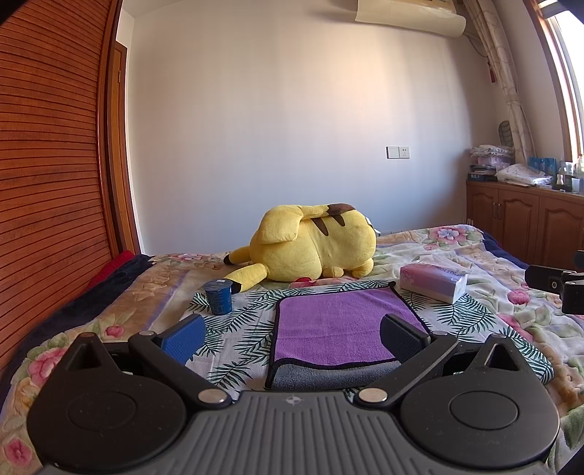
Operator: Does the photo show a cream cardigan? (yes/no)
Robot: No.
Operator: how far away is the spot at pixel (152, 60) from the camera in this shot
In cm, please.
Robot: Approximately 127.9 cm.
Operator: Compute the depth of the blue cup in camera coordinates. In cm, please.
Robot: Approximately 58.0 cm.
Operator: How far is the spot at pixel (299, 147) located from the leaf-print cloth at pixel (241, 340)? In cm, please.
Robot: Approximately 130.6 cm.
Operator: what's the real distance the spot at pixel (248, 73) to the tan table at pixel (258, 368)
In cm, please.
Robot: No tan table in this image.
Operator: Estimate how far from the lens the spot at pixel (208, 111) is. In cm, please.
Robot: Approximately 142.6 cm.
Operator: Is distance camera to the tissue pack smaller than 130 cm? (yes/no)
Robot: Yes.
